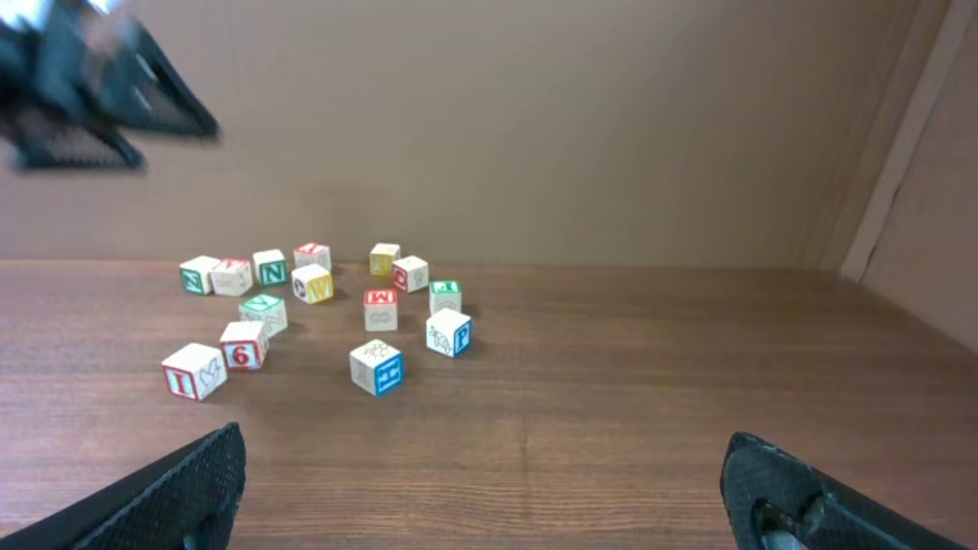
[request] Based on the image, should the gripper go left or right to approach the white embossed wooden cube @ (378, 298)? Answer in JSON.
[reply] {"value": "left"}
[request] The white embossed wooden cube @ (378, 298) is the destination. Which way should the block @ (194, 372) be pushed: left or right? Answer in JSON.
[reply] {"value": "right"}
